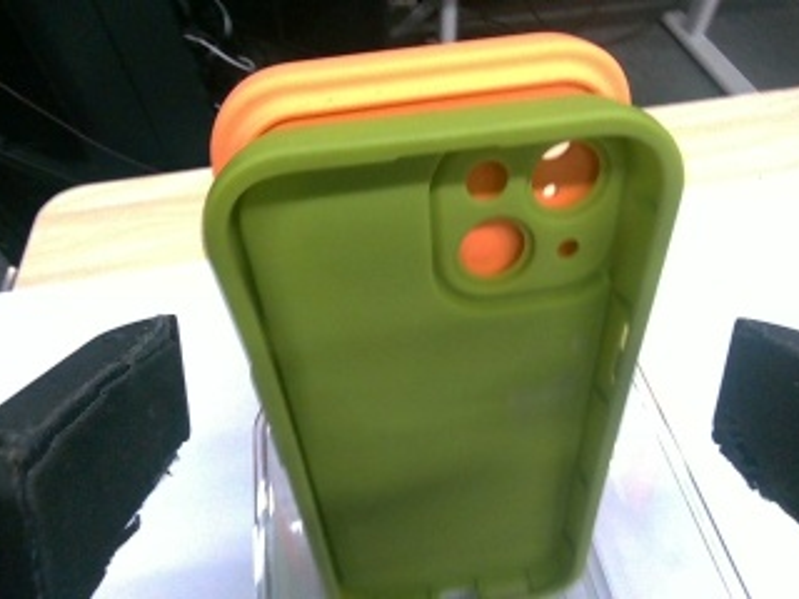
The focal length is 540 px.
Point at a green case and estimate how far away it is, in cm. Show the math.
Location: (435, 375)
Edge pixels: (254, 371), (639, 336)
Apparent span = √((639 - 254)² + (371 - 336)²) = 387 px
True span ≈ 7.6 cm
Distance from the camera = focal length · true span / apparent span = 540 · 7.6 / 387 = 10.6 cm
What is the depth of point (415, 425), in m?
0.124
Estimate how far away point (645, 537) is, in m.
0.184
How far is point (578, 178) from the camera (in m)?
0.095
